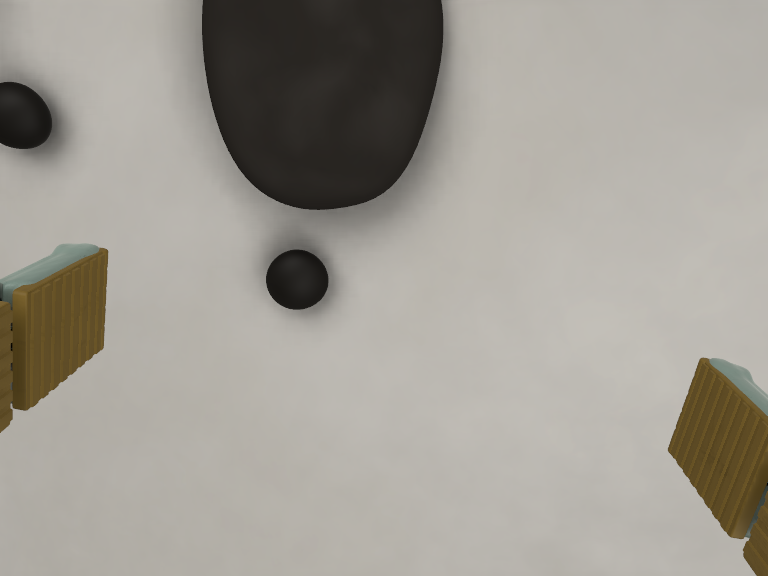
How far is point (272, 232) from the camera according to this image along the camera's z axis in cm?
44.9

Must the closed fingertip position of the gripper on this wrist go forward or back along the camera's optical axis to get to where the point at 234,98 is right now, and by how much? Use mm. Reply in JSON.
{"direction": "forward", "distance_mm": 170}

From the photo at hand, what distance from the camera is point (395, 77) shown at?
0.376 m

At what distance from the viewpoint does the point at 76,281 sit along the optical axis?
7.09 inches

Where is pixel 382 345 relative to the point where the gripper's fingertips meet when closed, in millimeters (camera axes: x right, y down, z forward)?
(-5, 21, 268)

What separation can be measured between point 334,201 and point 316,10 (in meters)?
0.106

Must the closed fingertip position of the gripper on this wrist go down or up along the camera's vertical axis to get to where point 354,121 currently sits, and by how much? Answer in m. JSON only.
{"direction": "up", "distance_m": 0.112}

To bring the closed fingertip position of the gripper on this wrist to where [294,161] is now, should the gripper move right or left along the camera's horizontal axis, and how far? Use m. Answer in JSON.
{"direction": "left", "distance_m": 0.055}

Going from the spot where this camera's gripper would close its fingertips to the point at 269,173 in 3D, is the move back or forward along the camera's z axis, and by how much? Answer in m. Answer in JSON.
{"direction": "forward", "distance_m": 0.185}

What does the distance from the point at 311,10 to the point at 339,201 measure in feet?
0.349

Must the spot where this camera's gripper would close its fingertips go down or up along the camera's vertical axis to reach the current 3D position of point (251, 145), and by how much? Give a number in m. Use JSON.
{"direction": "up", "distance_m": 0.100}

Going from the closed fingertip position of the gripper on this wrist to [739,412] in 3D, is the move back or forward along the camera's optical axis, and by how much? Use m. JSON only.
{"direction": "back", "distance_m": 0.030}

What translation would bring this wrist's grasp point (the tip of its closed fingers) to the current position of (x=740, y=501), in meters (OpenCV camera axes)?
(0.085, 0.034, -0.036)

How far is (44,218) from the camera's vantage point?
45.2 cm

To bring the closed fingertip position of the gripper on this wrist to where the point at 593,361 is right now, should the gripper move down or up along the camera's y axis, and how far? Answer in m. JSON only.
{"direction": "down", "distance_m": 0.032}

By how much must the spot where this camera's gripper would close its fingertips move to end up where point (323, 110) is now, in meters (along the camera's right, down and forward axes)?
(-0.037, -0.117, 0.167)

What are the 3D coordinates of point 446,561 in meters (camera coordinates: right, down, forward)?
(0.049, 0.215, 0.529)

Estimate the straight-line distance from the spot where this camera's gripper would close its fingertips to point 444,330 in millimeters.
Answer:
266

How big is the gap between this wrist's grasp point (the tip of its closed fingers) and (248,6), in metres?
0.243

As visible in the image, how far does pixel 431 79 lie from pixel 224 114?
0.121m
